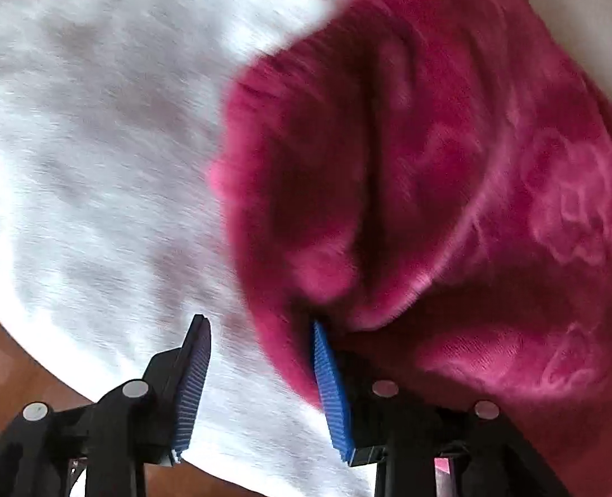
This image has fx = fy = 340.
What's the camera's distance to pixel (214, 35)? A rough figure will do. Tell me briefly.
Roughly 17cm from the viewpoint.
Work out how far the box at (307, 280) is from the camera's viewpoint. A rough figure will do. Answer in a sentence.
No box in view, so I can't say.
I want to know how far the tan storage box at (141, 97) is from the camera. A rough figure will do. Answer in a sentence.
I can't answer that: there isn't a tan storage box in the photo.
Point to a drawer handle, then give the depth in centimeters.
This image doesn't seem to have a drawer handle in it.
